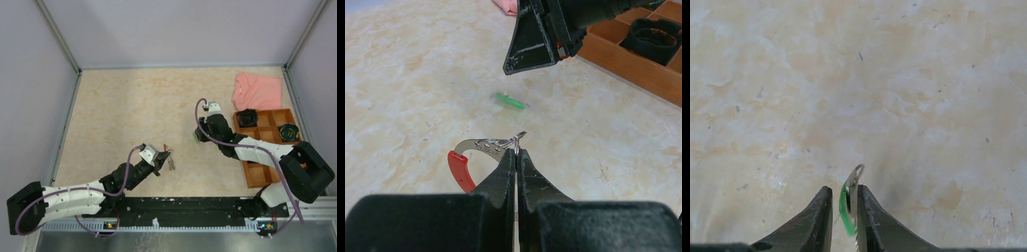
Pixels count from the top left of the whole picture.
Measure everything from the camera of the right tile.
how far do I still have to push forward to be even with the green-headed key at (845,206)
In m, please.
0.026 metres
